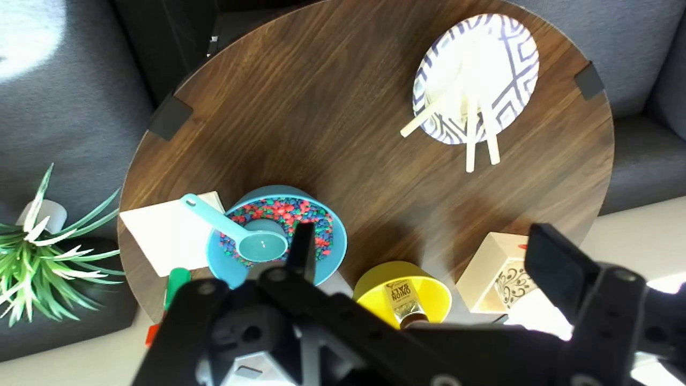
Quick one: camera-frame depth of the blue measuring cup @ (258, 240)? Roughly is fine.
47 cm
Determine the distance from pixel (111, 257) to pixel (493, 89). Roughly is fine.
115 cm
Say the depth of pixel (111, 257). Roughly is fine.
116 cm
